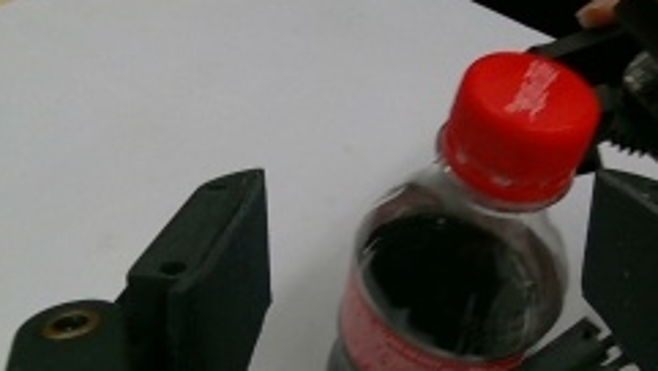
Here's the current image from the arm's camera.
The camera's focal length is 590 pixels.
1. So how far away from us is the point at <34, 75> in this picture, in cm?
Somewhere near 39.9 centimeters.
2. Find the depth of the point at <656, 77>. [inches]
About 6.6 inches from the camera.
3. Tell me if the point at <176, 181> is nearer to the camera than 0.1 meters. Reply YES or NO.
NO
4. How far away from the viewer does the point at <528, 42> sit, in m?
Close to 0.501 meters.
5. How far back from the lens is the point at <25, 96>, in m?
The point at <25, 96> sits about 0.384 meters away.
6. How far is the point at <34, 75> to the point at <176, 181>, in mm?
It comes to 130 millimeters.
